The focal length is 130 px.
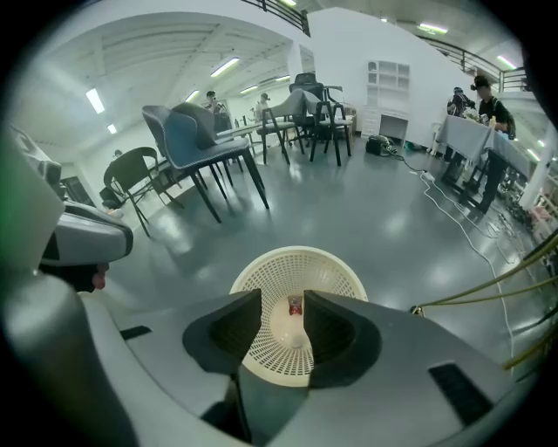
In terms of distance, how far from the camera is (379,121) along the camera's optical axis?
204.0 cm

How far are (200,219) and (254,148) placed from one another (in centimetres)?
192.9

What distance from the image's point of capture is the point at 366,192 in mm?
915

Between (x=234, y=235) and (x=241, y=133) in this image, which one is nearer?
(x=234, y=235)

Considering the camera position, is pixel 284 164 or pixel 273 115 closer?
pixel 273 115

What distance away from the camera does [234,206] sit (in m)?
1.021

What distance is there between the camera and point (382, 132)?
8.147ft

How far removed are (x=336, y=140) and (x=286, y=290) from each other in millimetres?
1400

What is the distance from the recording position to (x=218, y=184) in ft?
3.398

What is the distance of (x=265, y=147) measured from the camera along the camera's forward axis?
4.921ft

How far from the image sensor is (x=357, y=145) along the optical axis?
1951mm

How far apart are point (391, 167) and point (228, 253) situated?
190.1 centimetres

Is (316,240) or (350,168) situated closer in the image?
(316,240)

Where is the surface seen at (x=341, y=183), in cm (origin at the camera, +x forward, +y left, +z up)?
(104.2, -51.0, 36.1)

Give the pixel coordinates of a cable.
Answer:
[460,225]

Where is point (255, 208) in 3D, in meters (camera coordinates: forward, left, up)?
(0.957, 0.195, 0.131)

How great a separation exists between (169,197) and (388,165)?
265.2 cm

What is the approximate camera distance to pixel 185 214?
1.082 m
